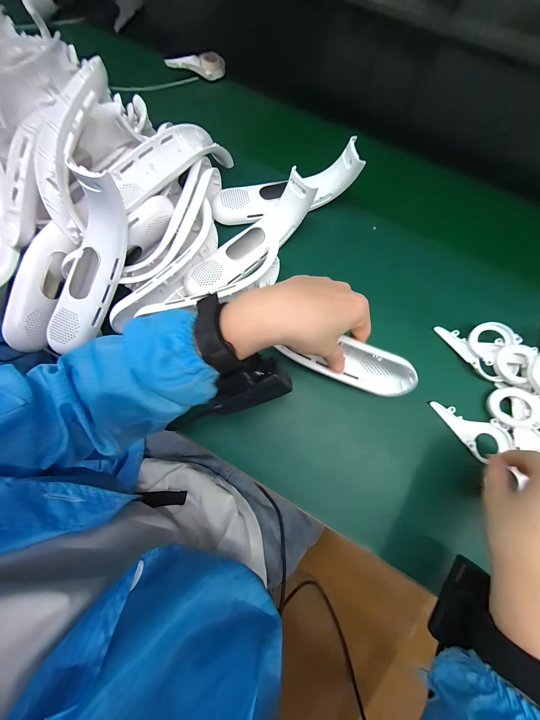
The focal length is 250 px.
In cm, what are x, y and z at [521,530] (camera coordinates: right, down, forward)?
(19.4, 13.1, 19.5)

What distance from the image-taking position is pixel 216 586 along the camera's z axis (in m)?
0.236

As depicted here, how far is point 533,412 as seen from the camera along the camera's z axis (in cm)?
27.7

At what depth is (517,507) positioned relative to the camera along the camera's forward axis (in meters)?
0.204

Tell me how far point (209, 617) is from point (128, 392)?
0.671 feet

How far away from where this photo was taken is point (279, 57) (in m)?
0.483

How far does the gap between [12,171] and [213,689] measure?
1.822ft

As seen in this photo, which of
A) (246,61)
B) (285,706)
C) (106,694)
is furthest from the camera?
(246,61)

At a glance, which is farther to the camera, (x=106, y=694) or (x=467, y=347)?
(x=467, y=347)

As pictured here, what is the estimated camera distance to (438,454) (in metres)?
0.293

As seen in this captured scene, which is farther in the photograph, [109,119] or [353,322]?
[109,119]

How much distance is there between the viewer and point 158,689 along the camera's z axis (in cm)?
16.4

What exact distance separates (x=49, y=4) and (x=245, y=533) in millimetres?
1001

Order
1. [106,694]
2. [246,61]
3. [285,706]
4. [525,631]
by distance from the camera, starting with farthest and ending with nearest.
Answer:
[246,61] → [285,706] → [525,631] → [106,694]

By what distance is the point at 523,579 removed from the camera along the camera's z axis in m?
0.182

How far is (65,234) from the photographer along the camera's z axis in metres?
0.312

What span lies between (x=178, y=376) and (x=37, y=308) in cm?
23.7

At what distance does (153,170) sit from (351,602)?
745mm

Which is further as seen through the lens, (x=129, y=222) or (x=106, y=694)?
(x=129, y=222)

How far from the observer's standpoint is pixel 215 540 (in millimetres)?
339

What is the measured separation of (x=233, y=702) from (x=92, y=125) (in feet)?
1.812

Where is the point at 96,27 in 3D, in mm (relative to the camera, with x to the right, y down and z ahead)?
(-323, -620, 470)

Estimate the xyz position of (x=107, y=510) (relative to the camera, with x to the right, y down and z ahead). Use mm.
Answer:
(-149, 138, 232)
